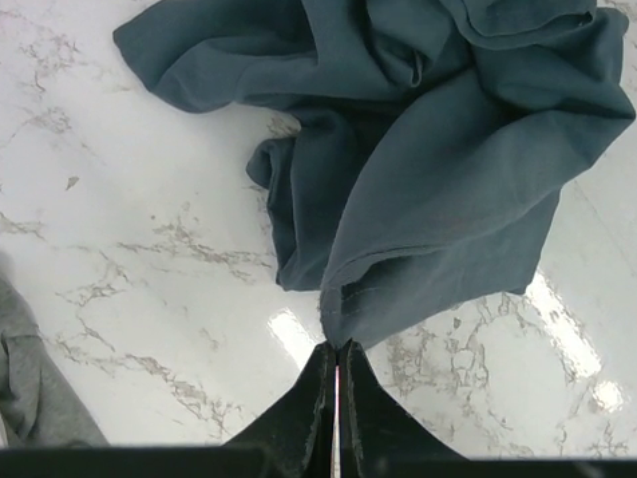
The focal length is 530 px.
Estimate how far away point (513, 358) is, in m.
0.394
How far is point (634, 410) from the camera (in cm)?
40.1
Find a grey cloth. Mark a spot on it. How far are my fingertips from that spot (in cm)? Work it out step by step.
Where the fingertips would meet: pixel (337, 352), depth ≈ 14.9 cm
Grey cloth: pixel (450, 90), depth ≈ 31.7 cm
Forward = object depth − fingertip depth = 31.7 − 14.9 = 16.8 cm
Right of the fingertips ≈ 6.6 cm
Down from the fingertips ≈ -13.8 cm
Straight-line distance = √(forward² + right² + down²) = √(16.8² + 6.6² + (-13.8)²) = 22.7 cm
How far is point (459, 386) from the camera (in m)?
0.396
